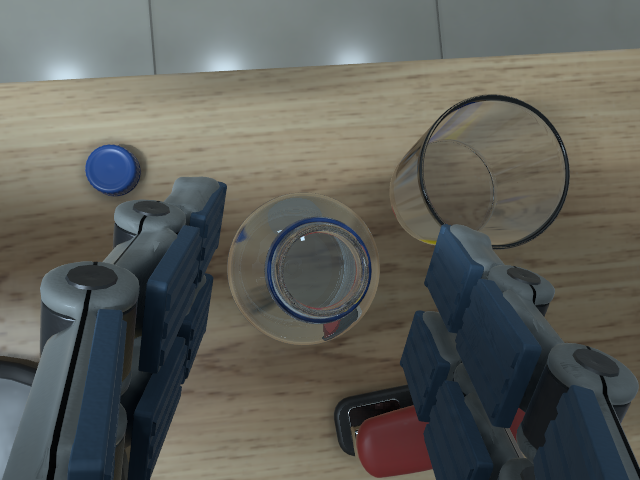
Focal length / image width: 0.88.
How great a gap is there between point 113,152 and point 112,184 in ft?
0.065

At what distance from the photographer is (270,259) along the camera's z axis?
16.8 cm

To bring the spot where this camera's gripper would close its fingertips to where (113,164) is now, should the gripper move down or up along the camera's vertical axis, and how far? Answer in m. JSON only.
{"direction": "up", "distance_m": 0.065}

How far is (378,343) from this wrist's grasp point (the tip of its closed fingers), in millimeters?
234

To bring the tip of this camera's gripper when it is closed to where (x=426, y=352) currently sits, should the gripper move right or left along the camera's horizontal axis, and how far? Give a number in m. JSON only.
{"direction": "right", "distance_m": 0.028}

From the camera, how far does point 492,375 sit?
0.366 ft

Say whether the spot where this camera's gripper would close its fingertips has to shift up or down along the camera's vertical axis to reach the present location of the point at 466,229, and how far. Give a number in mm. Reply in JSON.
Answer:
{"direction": "up", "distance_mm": 21}

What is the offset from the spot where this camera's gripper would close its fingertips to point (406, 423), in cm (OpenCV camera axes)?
(4.8, 8.3, 16.7)

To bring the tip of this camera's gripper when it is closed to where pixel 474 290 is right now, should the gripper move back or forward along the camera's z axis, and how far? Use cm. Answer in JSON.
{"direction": "back", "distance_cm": 2.0}

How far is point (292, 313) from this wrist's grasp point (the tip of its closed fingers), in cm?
2.2

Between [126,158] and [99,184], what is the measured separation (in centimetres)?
2.3

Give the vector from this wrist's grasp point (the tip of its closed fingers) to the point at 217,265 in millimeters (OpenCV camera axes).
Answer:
(-66, -2, 218)

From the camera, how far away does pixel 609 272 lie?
1.283 feet

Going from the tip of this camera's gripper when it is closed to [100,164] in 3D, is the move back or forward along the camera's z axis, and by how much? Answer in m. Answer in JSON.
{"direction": "forward", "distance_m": 0.201}

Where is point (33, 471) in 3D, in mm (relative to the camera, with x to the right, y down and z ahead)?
(-30, 25, 60)

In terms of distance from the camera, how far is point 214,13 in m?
1.176

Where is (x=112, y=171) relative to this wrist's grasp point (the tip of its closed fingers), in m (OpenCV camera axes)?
(-0.127, -0.060, 0.201)

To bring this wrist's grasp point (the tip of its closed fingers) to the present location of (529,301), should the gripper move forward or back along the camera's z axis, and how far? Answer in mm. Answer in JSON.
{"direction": "back", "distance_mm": 24}

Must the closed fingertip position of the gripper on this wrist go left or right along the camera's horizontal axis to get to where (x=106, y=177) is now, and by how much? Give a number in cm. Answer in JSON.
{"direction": "left", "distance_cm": 13.1}

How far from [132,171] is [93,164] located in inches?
0.93
